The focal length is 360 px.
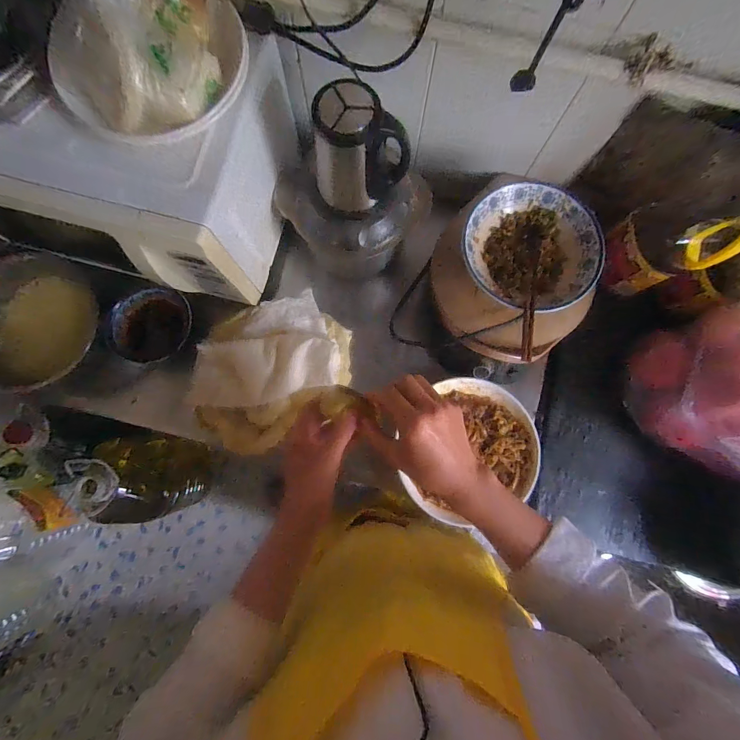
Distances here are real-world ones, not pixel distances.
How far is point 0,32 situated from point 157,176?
189 mm

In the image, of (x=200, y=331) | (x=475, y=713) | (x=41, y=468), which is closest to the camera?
(x=475, y=713)

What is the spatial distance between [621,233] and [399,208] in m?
0.387

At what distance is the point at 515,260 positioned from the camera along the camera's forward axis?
578mm

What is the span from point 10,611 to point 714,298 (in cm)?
197.5

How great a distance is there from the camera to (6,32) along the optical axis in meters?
0.414

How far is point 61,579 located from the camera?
50.39 inches

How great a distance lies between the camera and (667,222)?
552mm

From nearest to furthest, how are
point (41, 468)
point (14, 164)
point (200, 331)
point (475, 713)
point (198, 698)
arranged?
1. point (475, 713)
2. point (198, 698)
3. point (14, 164)
4. point (200, 331)
5. point (41, 468)

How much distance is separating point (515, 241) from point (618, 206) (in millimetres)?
193

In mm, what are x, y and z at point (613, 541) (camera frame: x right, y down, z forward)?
(432, 304, 634)

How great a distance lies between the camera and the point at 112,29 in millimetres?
356

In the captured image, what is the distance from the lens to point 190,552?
4.505 feet

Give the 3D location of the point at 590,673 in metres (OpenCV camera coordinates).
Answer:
(0.159, 0.218, 0.256)

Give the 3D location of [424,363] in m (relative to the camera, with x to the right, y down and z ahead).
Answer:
(0.106, -0.013, 0.699)

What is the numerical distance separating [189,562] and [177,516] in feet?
0.607

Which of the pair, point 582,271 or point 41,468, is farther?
point 41,468

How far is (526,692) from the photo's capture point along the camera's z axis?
0.248 meters

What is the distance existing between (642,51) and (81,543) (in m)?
1.905

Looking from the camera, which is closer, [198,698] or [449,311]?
[198,698]

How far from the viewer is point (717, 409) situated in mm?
518

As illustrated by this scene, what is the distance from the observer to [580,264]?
55.7cm

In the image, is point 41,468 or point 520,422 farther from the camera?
point 41,468
